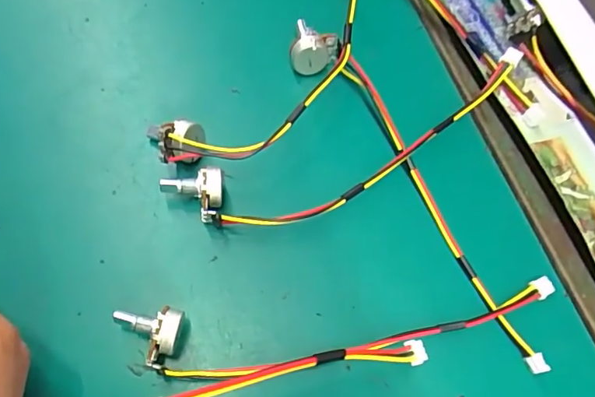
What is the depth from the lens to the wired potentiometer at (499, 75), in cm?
19.9
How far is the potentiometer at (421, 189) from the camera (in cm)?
19.7
